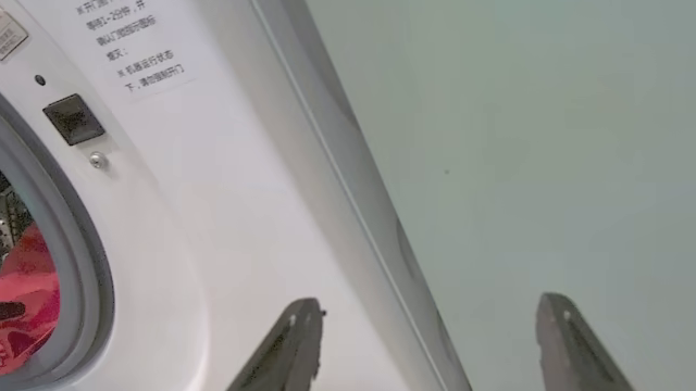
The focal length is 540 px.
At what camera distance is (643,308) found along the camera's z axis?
0.278m

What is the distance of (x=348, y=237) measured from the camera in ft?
0.944

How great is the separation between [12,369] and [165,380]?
0.115 meters

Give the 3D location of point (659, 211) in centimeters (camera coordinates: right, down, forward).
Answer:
(15.4, 0.8, 24.3)

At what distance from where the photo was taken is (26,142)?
0.988 ft

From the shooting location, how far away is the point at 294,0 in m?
0.223

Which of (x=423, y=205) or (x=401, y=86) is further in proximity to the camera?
(x=423, y=205)

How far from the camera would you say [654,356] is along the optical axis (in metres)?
0.296

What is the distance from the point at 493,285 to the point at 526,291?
0.020 m

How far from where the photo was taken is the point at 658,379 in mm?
306

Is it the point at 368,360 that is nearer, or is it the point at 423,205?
the point at 423,205

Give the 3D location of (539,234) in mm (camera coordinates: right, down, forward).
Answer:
(99, 20, 262)

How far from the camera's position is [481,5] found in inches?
8.25

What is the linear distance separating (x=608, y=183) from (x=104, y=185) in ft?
0.856

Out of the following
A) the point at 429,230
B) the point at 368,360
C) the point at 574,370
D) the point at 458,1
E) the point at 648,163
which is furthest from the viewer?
the point at 368,360

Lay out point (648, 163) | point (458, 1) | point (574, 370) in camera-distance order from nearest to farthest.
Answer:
1. point (574, 370)
2. point (458, 1)
3. point (648, 163)

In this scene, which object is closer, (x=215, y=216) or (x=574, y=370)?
(x=574, y=370)

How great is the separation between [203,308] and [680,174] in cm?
27.0

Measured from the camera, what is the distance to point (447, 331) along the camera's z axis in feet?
1.120

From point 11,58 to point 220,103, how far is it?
4.24 inches

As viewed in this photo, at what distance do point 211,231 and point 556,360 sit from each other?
22.6cm

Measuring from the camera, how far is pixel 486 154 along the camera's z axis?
24.3 centimetres

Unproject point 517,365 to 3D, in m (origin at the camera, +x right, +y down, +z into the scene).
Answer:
(0.106, 0.108, 0.316)
